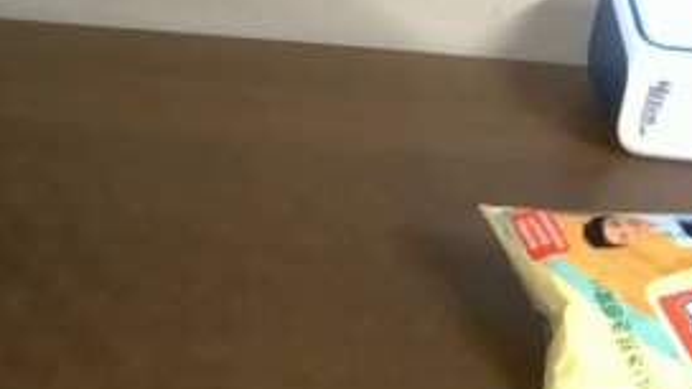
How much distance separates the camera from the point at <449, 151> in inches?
It's 20.1 in away.

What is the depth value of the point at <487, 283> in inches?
The camera is 16.0 in from the point at <487, 283>.

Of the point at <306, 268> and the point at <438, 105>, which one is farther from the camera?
I'd go with the point at <438, 105>.

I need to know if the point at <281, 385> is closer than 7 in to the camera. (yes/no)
no

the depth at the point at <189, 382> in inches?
It's about 13.0 in away.

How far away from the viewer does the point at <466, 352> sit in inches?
It's 14.4 in away.

